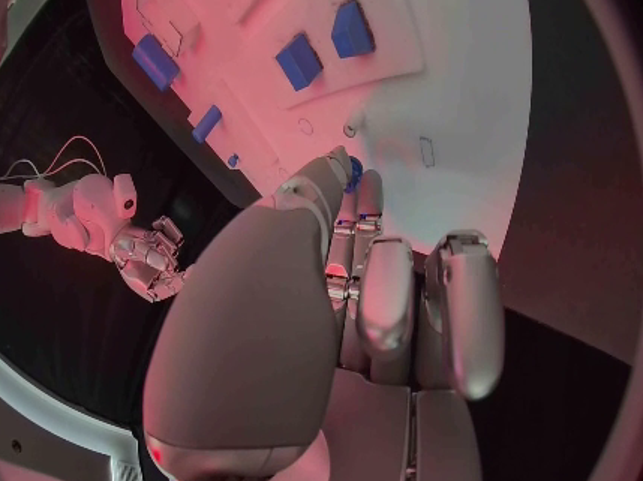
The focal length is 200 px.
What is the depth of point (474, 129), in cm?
8.0
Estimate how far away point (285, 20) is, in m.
0.091
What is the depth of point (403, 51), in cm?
7.3
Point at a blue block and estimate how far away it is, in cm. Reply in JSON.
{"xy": [299, 62], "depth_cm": 9.6}
